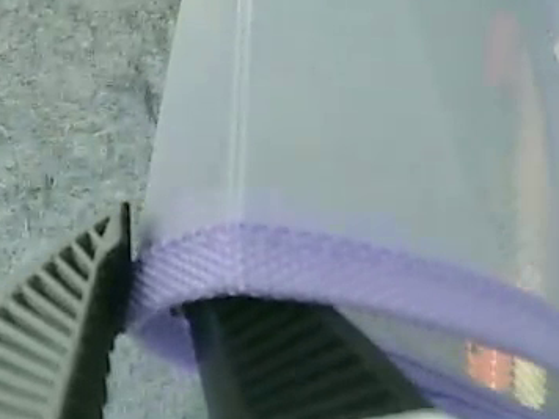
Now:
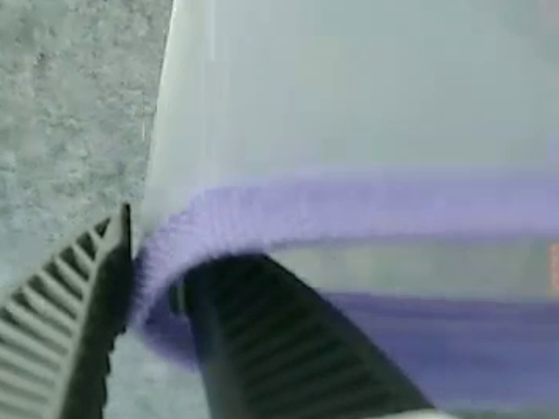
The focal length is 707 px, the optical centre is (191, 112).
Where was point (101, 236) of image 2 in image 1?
on the gripper
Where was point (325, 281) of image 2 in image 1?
hidden
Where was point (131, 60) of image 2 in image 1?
[70, 71]
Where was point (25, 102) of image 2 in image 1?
out of view
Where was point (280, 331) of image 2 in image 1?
on the gripper
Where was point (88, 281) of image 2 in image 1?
on the gripper
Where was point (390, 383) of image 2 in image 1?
on the gripper
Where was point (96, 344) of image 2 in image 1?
on the gripper
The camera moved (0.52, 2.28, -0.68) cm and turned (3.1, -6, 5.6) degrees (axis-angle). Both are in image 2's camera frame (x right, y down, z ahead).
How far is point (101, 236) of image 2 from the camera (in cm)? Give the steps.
In image 1: it moves with the camera, so can't triangulate
Depth: about 12.6 cm
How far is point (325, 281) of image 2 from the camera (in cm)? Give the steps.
In image 1: hidden, so can't triangulate
Depth: about 25.4 cm
